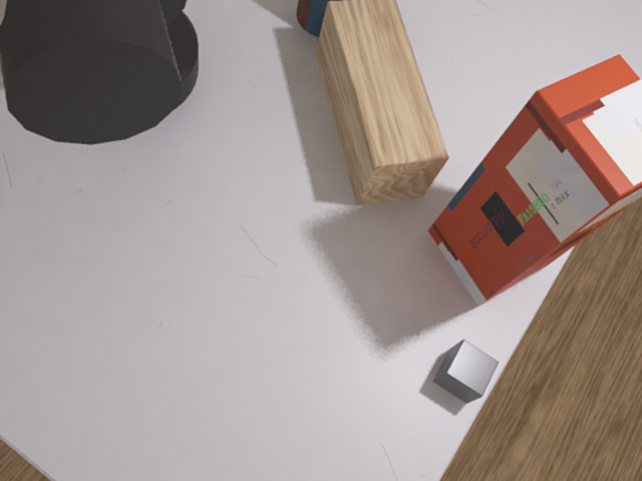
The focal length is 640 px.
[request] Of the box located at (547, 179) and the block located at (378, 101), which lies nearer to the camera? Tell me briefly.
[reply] the box
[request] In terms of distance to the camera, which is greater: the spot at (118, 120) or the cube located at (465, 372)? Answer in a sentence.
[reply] The cube located at (465, 372) is deeper.
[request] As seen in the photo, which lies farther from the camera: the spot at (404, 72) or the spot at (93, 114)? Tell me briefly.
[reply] The spot at (404, 72).
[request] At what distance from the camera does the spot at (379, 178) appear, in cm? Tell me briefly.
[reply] 49.0 cm, roughly.
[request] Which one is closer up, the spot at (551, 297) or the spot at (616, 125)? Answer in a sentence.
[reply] The spot at (616, 125) is in front.
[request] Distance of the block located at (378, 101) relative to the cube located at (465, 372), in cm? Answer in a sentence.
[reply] I'd say 21.4 cm.
